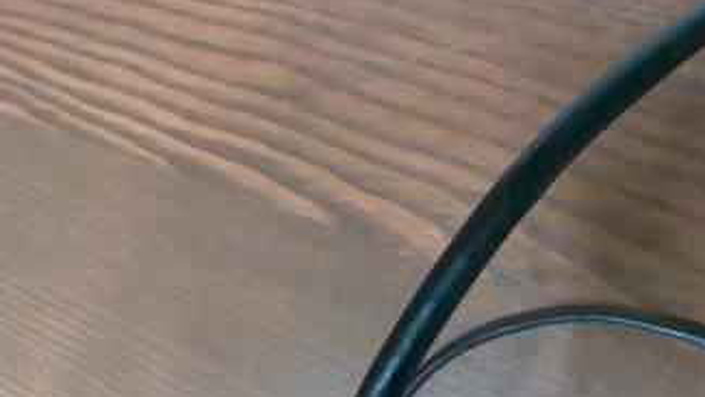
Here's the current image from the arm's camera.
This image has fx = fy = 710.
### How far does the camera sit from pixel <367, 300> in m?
Approximately 0.252 meters.

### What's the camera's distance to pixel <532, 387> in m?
It's roughly 0.229 meters from the lens.

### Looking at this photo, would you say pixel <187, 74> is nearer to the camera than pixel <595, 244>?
no

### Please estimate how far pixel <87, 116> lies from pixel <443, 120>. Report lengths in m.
I'd say 0.158 meters.

